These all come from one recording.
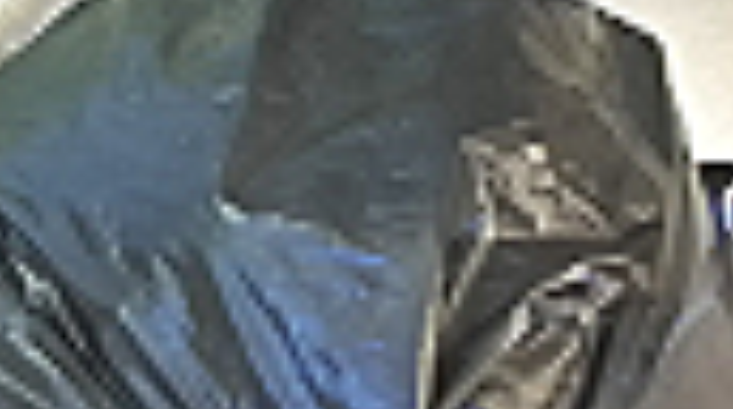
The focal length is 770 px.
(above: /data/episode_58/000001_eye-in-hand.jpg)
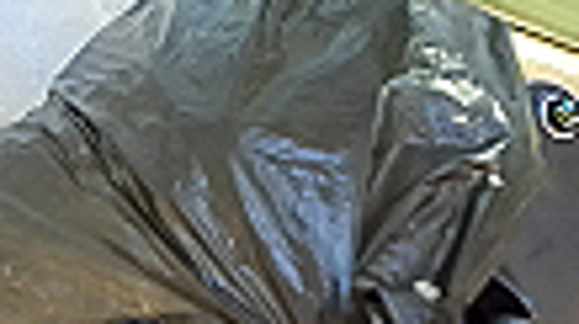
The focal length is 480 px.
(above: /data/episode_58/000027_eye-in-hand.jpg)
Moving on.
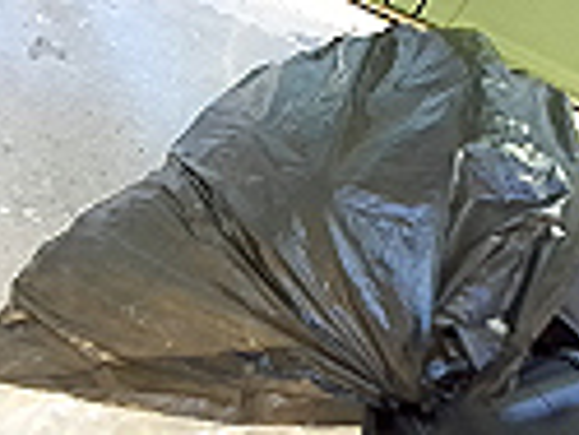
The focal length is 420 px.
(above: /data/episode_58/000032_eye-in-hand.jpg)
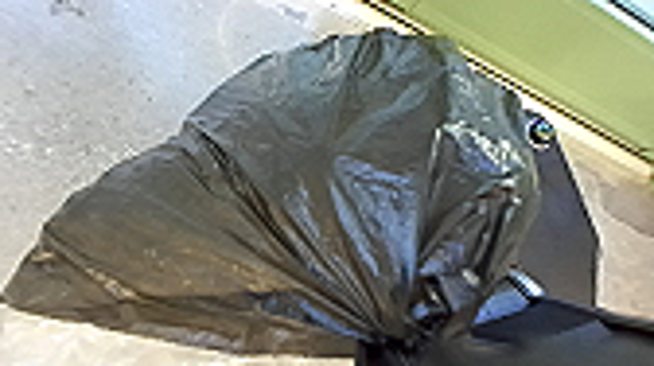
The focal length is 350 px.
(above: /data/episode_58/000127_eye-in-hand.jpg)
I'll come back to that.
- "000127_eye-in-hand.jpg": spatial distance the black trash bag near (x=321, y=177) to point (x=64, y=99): 69.0 centimeters.
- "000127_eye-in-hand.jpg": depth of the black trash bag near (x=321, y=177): 13.9 centimeters.
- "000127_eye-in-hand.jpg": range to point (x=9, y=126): 59.2 centimeters.
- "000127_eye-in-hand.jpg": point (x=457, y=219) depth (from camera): 13.6 centimeters.
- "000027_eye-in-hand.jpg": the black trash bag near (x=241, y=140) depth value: 14.2 centimeters.
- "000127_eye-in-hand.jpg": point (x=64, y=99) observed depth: 62.8 centimeters.
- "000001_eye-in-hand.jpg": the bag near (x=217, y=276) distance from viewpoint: 13.7 centimeters.
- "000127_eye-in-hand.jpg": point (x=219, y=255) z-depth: 13.6 centimeters.
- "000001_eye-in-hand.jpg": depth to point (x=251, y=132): 15.9 centimeters.
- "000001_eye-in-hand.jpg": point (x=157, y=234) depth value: 14.5 centimeters.
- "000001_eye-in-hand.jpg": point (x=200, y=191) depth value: 14.9 centimeters.
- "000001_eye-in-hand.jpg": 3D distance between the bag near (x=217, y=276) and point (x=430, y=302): 3.8 centimeters.
